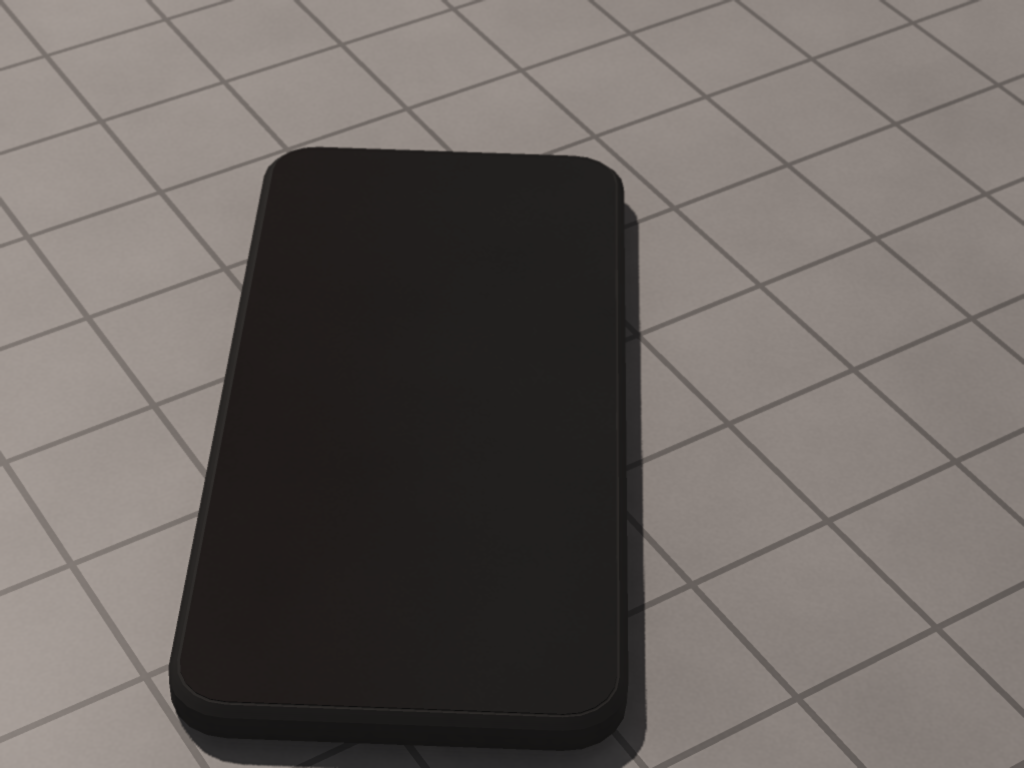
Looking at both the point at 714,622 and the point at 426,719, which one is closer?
the point at 426,719

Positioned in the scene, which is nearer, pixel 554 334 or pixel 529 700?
pixel 529 700

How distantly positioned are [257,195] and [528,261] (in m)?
0.065

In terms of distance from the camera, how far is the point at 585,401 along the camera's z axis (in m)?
0.407

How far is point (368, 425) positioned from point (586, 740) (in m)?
0.078

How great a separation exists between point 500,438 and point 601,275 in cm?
5.1

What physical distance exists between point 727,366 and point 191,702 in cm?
13.0

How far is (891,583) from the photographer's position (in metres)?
0.386

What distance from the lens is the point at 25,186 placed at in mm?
466

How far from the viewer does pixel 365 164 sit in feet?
1.511

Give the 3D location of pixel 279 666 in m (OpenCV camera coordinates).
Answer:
(-0.037, 0.045, 0.358)

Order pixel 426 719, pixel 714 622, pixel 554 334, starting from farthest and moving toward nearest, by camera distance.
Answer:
pixel 554 334 → pixel 714 622 → pixel 426 719

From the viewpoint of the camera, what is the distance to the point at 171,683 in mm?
357

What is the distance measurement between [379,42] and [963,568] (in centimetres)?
19.7

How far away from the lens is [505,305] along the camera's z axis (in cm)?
42.7

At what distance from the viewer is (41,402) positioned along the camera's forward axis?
0.416 meters

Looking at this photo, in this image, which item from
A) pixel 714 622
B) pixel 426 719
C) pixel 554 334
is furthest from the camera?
pixel 554 334

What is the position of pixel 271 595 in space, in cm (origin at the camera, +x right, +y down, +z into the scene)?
(-4.0, 3.5, 37.0)

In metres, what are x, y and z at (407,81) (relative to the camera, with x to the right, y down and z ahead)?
(-0.023, -0.068, 0.498)

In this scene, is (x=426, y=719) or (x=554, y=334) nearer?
(x=426, y=719)

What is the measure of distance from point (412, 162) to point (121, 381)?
0.081m

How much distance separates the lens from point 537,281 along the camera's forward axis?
43.3cm

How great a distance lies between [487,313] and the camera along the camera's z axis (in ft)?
1.396
